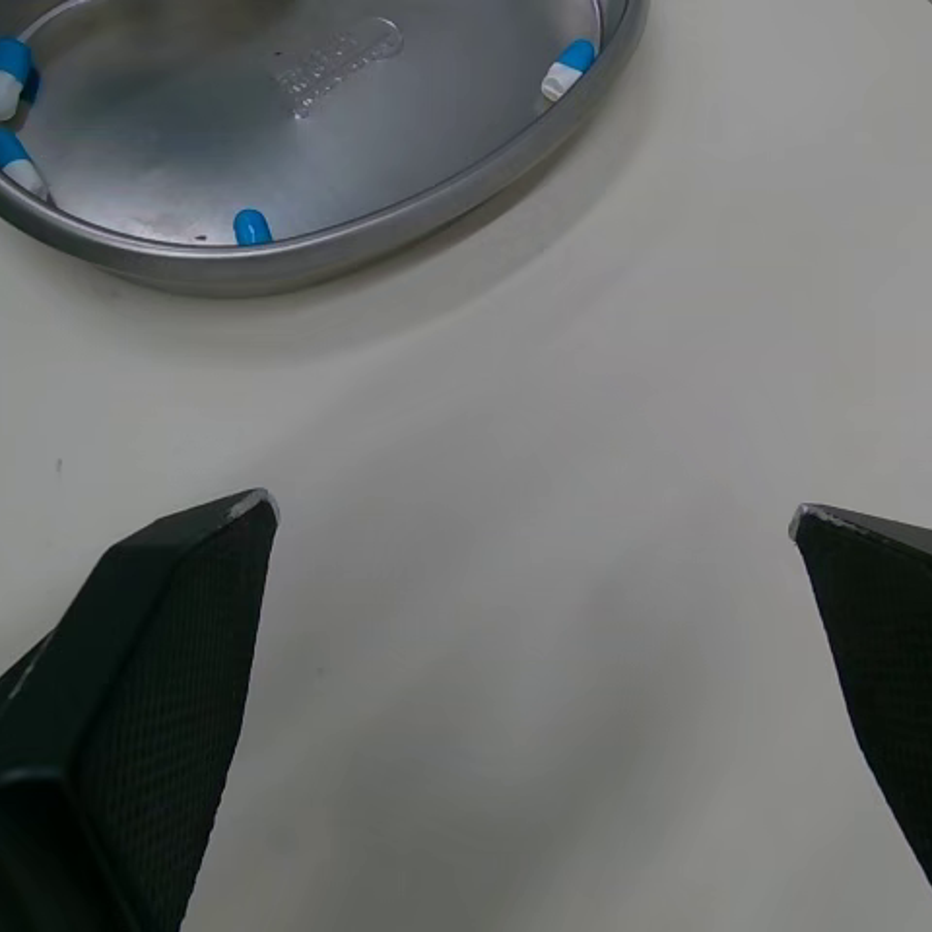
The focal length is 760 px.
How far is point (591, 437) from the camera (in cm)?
17.1
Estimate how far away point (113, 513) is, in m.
0.15
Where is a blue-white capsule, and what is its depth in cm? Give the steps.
Pixel: (579, 57)
Edges: (543, 93), (591, 45)
Size in the image = √((591 - 543)² + (93 - 45)²) = 68 px
Physical size ≈ 1.8 cm
Depth = focal length × physical size / size in the image = 760 × 1.8 / 68 = 20.1 cm
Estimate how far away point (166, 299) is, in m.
0.17
